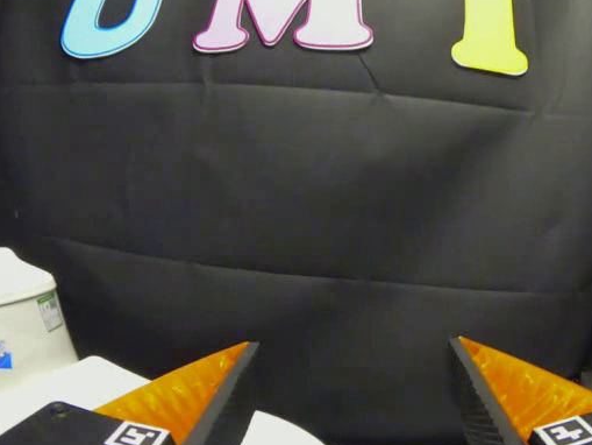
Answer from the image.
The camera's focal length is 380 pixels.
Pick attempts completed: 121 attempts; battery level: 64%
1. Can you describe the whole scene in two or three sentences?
A creased black backdrop fills most of the view, with the lower parts of colourful cut-out letters in blue, pink and yellow along the top. At the left is a white container with a label on its side, and white surfaces show along the bottom. Two orange gripper fingers with black and white markers reach in from the lower corners.
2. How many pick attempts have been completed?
121 attempts
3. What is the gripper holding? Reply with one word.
Nothing
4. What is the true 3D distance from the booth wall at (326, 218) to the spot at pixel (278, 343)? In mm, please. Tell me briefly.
Approximately 295 mm.
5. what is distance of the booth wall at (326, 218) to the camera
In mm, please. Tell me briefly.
The depth is 683 mm.
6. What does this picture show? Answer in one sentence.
It shows a gripper with orange fingers in front of a black backdrop decorated with colourful letters, with a white container off to the left.
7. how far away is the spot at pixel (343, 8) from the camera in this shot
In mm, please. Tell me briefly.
Its depth is about 639 mm.
